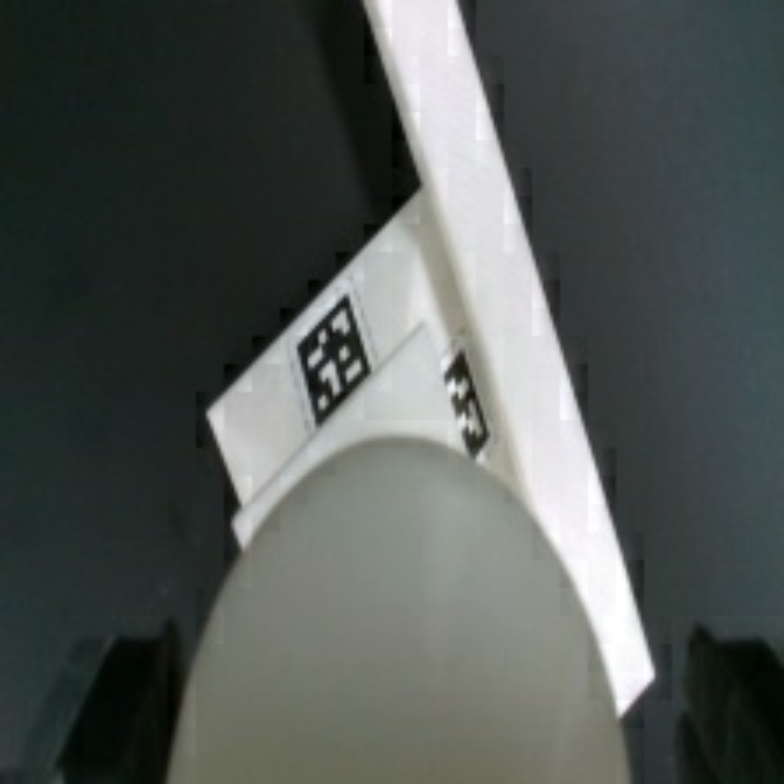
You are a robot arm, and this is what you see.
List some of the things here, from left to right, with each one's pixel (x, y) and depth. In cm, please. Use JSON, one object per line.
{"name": "white block", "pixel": [407, 397], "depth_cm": 13.7}
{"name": "long white bar", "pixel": [425, 50], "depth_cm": 16.0}

